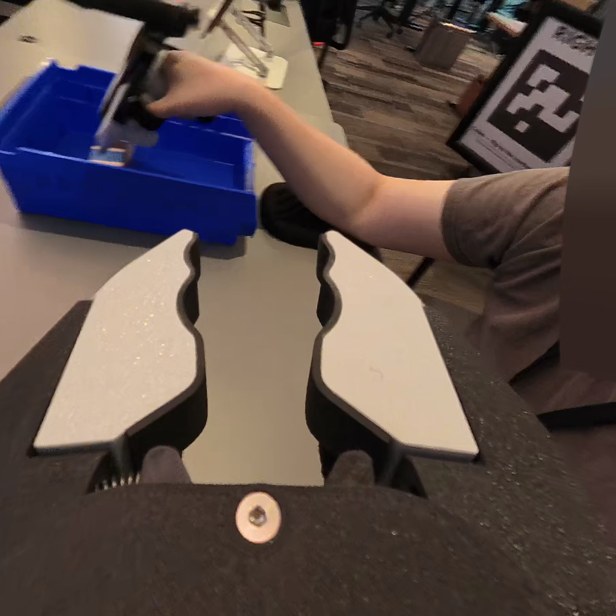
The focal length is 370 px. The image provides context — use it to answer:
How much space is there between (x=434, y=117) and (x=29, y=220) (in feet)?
10.685

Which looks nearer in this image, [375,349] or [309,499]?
[309,499]

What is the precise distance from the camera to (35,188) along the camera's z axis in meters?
0.357

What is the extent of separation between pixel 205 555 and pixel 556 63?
90.7cm

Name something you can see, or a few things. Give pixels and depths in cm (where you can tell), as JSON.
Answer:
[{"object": "cube", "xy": [110, 155]}, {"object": "bin", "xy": [127, 194], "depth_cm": 37.8}]

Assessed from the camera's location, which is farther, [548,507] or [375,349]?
[375,349]

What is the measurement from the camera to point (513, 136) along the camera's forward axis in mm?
781

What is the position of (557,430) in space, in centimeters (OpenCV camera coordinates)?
(21.1, 10.0, 37.1)

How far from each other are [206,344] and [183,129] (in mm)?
344

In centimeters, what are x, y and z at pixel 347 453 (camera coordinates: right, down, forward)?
(0.6, 2.3, 6.6)

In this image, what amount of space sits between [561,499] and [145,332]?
79mm

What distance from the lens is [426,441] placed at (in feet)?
0.230

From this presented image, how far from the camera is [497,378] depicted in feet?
0.272

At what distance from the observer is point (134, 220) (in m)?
0.417

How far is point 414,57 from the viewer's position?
3830mm

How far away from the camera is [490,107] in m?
0.782

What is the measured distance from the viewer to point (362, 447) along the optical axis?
73mm
